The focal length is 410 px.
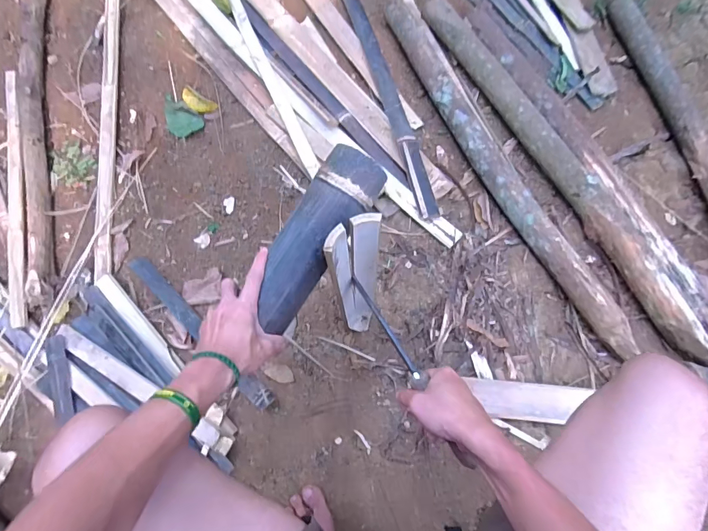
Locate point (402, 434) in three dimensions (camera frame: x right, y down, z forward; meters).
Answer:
(0.089, 0.309, 0.753)

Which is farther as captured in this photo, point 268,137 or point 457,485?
point 268,137

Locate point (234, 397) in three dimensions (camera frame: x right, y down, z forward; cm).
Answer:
(-22.7, 25.1, 78.0)

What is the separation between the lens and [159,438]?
377 millimetres

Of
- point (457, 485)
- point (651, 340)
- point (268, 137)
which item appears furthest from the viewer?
point (268, 137)

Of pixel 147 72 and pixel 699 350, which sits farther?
pixel 147 72

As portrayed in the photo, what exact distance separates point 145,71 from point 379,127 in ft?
1.944

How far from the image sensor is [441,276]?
0.849 metres

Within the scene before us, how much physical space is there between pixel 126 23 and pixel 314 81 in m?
0.534

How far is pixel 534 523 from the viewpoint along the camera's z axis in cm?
37.2

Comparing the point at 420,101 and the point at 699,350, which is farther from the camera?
the point at 420,101

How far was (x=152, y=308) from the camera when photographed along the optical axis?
84.6 cm

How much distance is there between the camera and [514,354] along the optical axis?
0.780 metres

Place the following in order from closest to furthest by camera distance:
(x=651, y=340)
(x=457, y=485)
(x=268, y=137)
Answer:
(x=457, y=485)
(x=651, y=340)
(x=268, y=137)

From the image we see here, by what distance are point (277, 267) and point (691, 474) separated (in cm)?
50.7

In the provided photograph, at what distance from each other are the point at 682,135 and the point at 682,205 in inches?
5.97

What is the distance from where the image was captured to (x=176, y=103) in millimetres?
988

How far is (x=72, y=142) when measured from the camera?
0.949 meters

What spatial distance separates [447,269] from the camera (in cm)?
85.2

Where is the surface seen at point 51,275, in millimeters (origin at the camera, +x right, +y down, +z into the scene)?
(-617, 20, 839)

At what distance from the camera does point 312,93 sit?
0.957m

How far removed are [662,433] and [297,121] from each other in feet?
2.753

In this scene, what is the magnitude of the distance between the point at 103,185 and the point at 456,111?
31.34 inches
